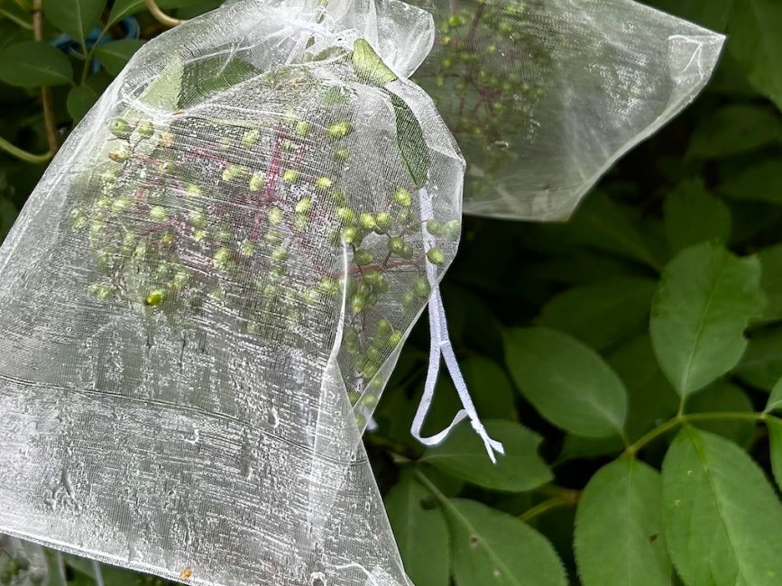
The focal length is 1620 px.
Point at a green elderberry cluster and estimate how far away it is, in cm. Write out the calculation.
Position in the image: (260, 225)
Edge pixels: (101, 177), (425, 278)
Span in pixels = sqrt((425 - 101)**2 + (278 - 177)**2) = 339 px
True span ~ 11.3 cm
Depth = focal length * true span / span in pixels = 1620 * 11.3 / 339 = 54.0 cm
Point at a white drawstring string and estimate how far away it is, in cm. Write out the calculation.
Position in the image: (446, 354)
Edge pixels: (421, 187), (492, 461)
Span in pixels = sqrt((492 - 421)**2 + (461 - 187)**2) = 283 px
True span ~ 10.0 cm
Depth = focal length * true span / span in pixels = 1620 * 10.0 / 283 = 57.2 cm
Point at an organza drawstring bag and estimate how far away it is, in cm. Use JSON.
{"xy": [212, 315], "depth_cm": 53.5}
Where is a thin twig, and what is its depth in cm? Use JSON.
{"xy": [41, 38], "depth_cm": 77.5}
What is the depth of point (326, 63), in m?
0.563
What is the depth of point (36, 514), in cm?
52.6
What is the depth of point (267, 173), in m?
0.539
